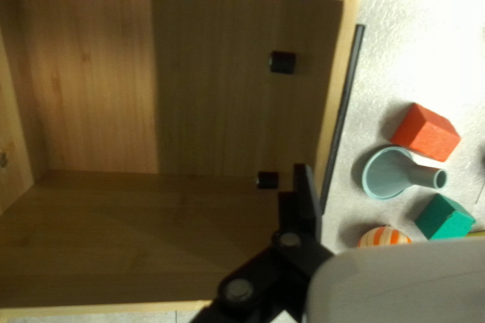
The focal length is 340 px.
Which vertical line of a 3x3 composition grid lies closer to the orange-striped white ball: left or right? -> right
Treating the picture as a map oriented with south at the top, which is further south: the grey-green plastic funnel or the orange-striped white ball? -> the grey-green plastic funnel
